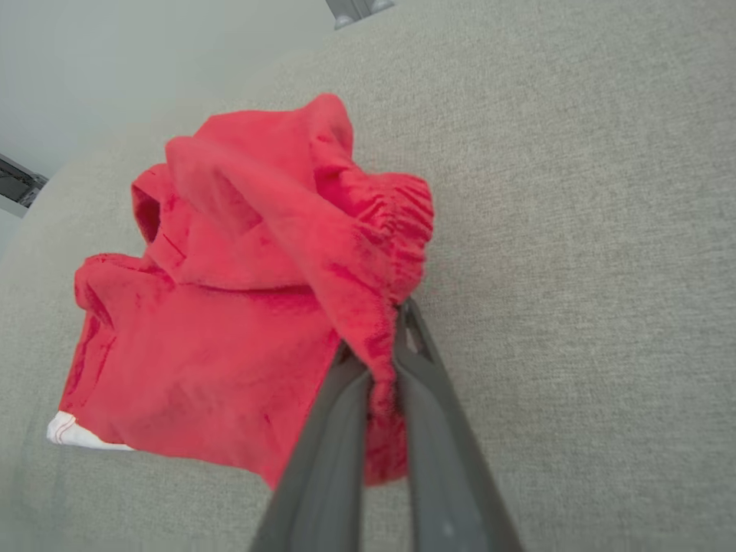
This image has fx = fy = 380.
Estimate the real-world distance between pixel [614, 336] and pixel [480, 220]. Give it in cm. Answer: 8.2 centimetres
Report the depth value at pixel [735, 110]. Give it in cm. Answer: 16.9 centimetres
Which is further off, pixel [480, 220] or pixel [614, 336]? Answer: pixel [480, 220]
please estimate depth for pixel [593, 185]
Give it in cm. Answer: 18.2 centimetres
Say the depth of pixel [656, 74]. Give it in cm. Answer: 19.3 centimetres
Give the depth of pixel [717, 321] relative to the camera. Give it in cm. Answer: 14.3 centimetres
